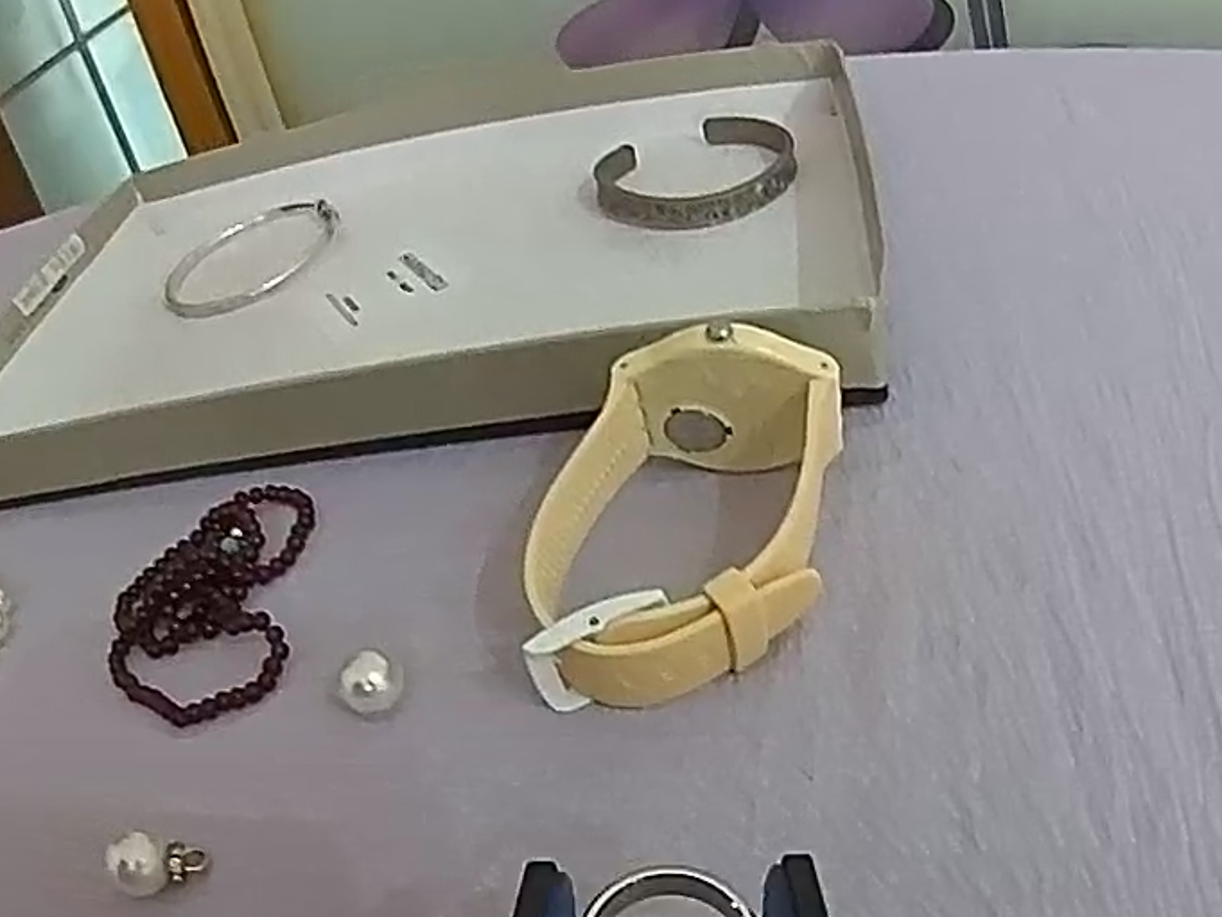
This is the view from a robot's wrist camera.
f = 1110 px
would the yellow watch be more than 100 mm across
Options: Yes | No
No
Distance from camera: which is greater, the dark metal cuff or the yellow watch?
Options: the dark metal cuff | the yellow watch
the dark metal cuff
